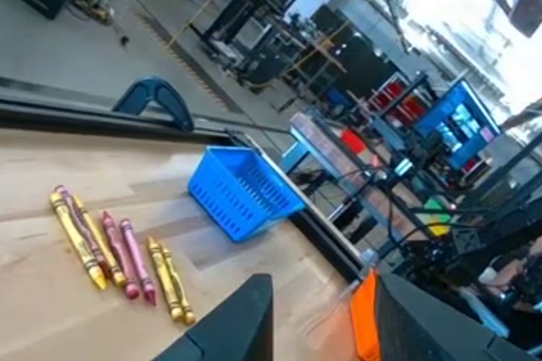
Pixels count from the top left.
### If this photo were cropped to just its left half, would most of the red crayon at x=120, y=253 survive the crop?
yes

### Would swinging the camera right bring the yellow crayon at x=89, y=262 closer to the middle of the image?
no

